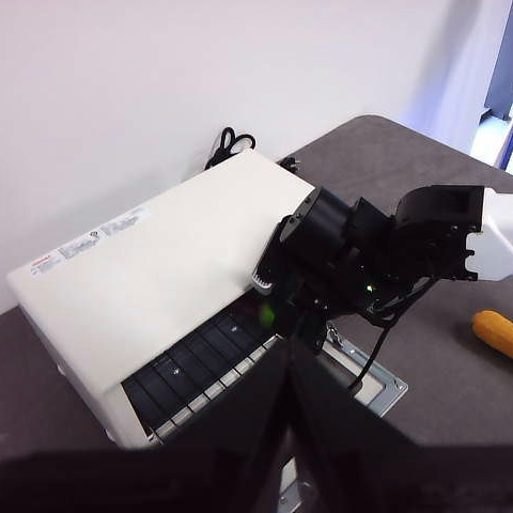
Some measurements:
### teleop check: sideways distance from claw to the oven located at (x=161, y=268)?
About 142mm left.

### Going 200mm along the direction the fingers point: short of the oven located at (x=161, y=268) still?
Yep.

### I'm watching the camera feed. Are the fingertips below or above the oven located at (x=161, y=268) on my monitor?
In the photo, the fingertips are below the oven located at (x=161, y=268).

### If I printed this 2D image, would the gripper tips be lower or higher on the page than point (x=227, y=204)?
In the 2D image, the gripper tips appear lower than point (x=227, y=204).

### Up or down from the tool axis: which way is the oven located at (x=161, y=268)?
It's down.

